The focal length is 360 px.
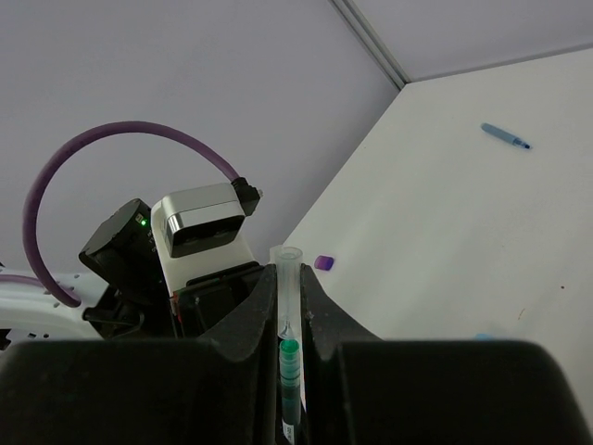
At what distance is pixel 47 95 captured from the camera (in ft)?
2.10

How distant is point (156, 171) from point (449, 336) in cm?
61.2

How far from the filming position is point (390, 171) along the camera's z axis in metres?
0.68

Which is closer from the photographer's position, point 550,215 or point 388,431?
point 388,431

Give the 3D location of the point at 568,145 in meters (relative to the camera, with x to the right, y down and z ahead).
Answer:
(0.335, -0.096, 0.438)

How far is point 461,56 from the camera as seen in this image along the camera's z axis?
71.0 cm

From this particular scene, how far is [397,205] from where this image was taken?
60.4cm

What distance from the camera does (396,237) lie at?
561 mm

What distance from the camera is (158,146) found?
729mm

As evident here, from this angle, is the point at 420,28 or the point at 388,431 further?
the point at 420,28

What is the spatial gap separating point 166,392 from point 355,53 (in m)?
0.93

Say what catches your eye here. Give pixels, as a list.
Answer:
- clear cap [288,292]

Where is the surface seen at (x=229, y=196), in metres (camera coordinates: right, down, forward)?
(-0.037, -0.015, 0.204)

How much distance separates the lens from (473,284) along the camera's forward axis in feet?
1.38

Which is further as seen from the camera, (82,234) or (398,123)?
(398,123)

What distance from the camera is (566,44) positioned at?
55.3cm

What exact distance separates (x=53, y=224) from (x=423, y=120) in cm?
74.6

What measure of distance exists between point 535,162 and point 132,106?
0.68m
